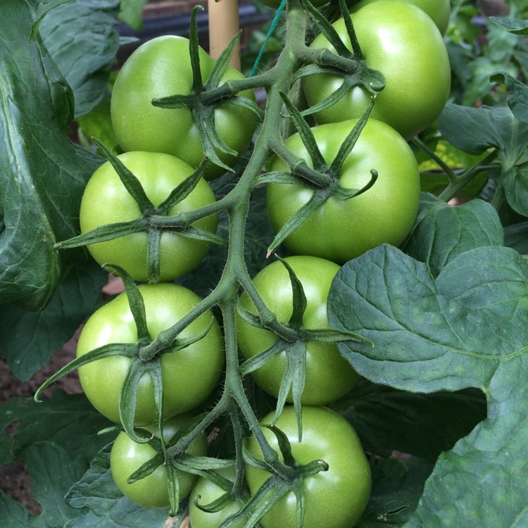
Query: narrower than 3.8 centimetres, the tomato calyx near <292, 346>? (yes/no)
Result: no
Query: Find the true width of the green tomato near <360, 210>.
Result: 7.1 centimetres
Query: Out of the tomato calyx near <292, 346> and the green sepal near <89, 358>, which has the greater longest dimension?
Result: the tomato calyx
Query: How far would I have to move to get from the green tomato near <360, 210> to the tomato calyx near <292, 346> in a straight line?
Result: 6.9 centimetres
